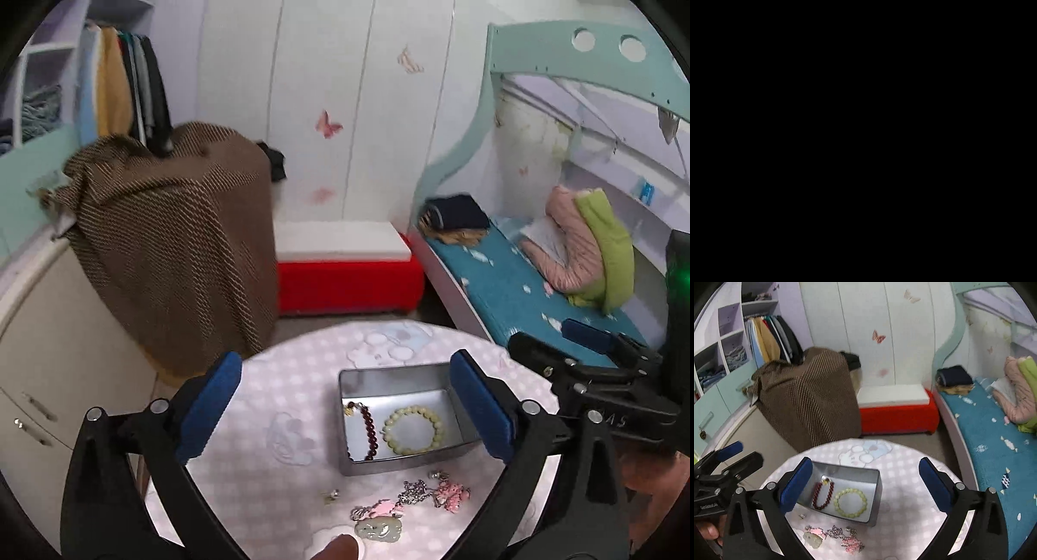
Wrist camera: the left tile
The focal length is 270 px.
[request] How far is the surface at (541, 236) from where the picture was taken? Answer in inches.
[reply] 43.4 in.
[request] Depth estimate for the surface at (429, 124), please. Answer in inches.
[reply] 43.4 in.
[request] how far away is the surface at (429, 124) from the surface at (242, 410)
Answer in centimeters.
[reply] 134.5 cm.
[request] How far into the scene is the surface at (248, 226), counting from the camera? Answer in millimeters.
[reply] 699 mm.
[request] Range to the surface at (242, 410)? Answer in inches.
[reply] 9.9 in.
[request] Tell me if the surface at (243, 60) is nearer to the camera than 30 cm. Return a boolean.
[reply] False
